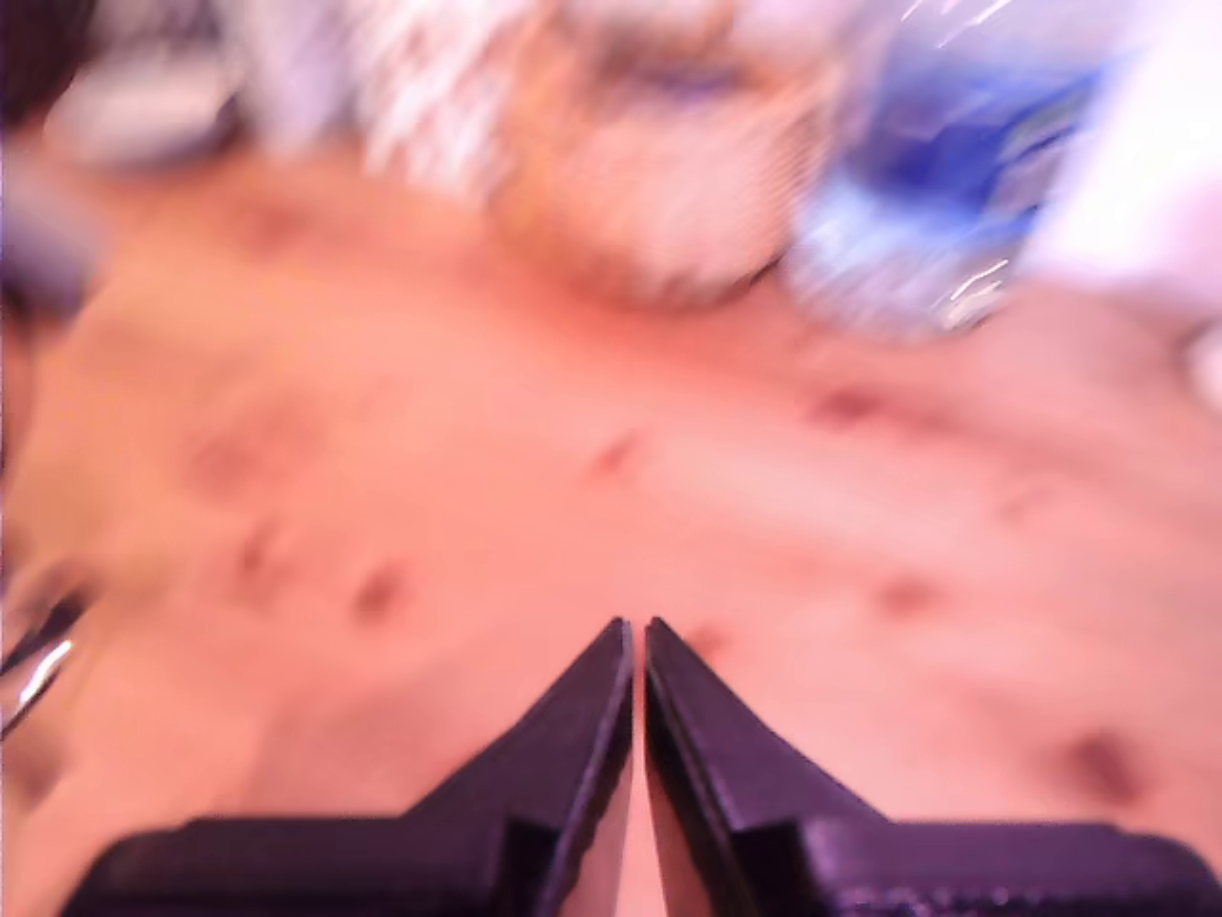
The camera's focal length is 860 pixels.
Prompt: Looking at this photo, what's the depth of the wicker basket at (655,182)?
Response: 512 mm

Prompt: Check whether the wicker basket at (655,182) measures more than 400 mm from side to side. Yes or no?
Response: no

